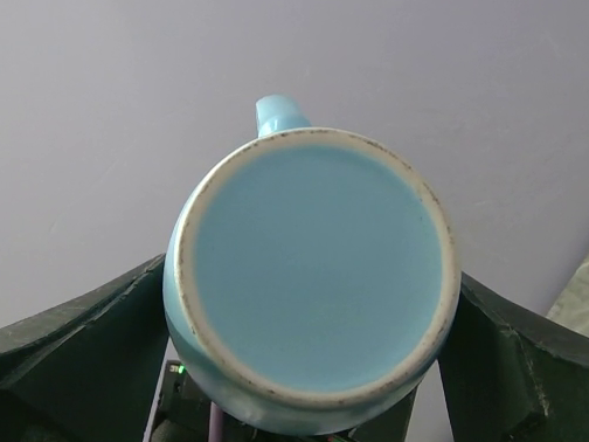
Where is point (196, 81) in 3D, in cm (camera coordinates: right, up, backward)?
(-10.8, 15.5, -51.1)

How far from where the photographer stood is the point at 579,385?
0.197 feet

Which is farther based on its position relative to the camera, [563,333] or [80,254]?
[80,254]

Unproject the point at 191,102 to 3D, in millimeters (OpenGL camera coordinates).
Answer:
(-115, 133, -516)

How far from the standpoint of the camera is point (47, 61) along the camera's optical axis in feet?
1.60

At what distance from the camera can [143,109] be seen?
0.51m

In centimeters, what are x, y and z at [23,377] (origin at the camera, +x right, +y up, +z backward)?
(-4.2, -2.4, -7.4)

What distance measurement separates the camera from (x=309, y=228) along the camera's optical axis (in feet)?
0.29

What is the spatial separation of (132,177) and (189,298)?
1.569ft

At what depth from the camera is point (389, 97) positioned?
0.54 metres

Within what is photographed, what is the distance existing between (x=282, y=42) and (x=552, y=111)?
35.4cm

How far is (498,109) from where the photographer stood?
1.828ft

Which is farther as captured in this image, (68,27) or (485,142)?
(485,142)

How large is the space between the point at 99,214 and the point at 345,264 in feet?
1.66

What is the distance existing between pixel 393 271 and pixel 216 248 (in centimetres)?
3.4

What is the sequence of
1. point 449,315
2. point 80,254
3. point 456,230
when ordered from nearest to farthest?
point 449,315, point 80,254, point 456,230

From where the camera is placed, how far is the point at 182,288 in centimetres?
8.6

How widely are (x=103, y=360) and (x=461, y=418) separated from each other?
0.09 meters

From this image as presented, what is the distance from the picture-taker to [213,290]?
0.09 metres

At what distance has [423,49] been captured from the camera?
0.53 metres

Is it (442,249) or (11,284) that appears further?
(11,284)

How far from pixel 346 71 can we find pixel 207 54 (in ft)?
0.52

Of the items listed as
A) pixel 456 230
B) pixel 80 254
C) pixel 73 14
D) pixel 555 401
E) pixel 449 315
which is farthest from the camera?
pixel 456 230
